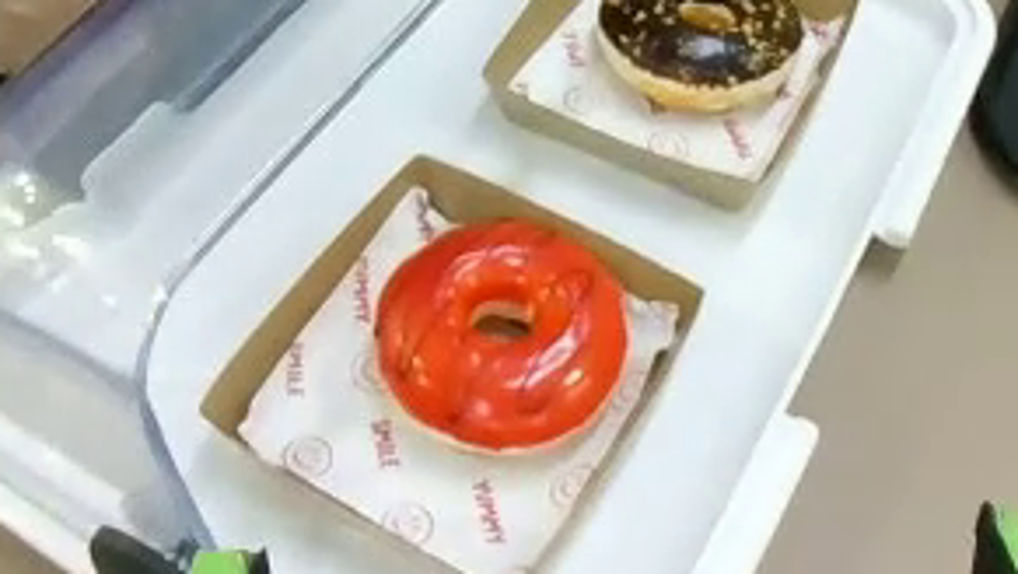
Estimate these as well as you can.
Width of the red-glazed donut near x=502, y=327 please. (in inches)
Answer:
3.5 in
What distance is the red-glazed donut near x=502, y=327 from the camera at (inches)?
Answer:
18.7 in
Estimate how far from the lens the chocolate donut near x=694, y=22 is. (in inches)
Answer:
22.1 in
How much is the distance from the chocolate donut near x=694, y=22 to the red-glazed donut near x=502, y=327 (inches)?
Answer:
7.0 in
